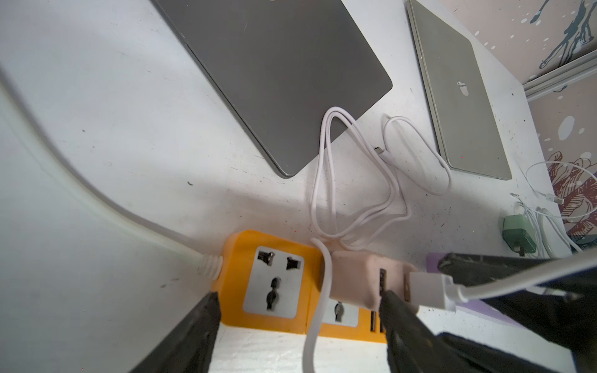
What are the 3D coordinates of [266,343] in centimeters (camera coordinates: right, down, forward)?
(-2.0, 10.2, 14.2)

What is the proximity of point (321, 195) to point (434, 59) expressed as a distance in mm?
336

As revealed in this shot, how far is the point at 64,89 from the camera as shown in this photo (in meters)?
0.124

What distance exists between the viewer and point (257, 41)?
0.187 m

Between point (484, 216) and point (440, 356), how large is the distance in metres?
0.370

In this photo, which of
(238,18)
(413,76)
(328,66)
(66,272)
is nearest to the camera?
(66,272)

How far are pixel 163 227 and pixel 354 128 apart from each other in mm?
196

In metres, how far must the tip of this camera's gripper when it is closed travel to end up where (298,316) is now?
0.040

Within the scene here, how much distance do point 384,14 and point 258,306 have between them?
41.7 centimetres

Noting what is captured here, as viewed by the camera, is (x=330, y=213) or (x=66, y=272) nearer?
(x=66, y=272)

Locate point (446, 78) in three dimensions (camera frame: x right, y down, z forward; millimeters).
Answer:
(256, -167, 357)

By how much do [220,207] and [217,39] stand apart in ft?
0.413

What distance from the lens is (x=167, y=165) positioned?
14.0 centimetres

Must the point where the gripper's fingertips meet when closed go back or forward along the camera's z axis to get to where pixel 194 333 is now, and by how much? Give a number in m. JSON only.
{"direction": "back", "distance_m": 0.021}

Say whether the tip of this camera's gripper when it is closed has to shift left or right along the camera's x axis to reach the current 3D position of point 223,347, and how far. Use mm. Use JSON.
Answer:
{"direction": "left", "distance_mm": 46}

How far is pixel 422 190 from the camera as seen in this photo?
268mm

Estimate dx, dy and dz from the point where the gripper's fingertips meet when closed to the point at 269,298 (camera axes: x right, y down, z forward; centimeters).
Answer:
(-1.7, 1.6, 3.3)

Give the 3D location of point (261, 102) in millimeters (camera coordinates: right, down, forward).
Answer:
(-29, -63, 174)

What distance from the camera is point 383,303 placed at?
92 millimetres

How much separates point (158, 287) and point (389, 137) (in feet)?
0.873

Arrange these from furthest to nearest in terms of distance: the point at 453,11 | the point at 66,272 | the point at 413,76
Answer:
the point at 453,11
the point at 413,76
the point at 66,272

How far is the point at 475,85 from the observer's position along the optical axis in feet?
1.354

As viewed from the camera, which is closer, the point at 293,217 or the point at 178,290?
the point at 178,290

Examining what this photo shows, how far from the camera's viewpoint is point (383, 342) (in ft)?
0.496

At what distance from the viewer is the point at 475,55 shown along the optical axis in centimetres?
49.9

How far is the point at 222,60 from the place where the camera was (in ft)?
0.545
